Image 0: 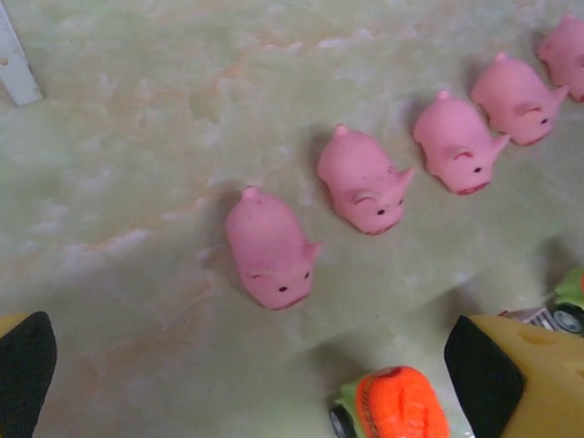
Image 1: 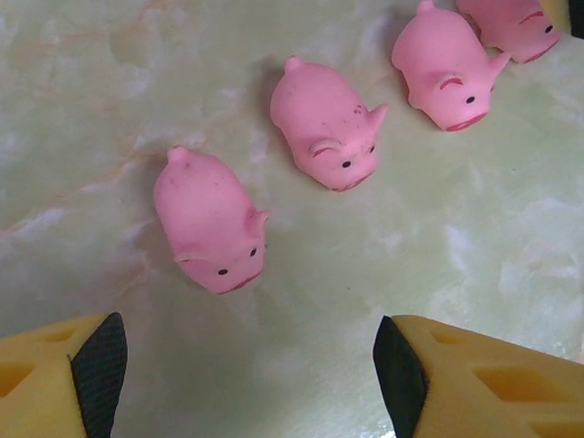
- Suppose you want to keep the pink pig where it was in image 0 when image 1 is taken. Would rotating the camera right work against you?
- Yes
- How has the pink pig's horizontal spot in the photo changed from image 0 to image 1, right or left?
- Left
